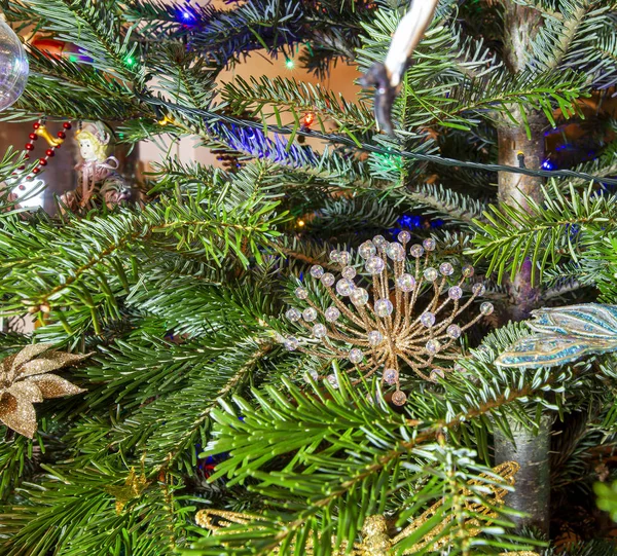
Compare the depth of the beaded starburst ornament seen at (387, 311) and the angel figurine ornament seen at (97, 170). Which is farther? the angel figurine ornament
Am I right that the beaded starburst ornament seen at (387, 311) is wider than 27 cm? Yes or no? no
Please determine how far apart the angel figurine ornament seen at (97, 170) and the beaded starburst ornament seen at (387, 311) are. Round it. 30 cm
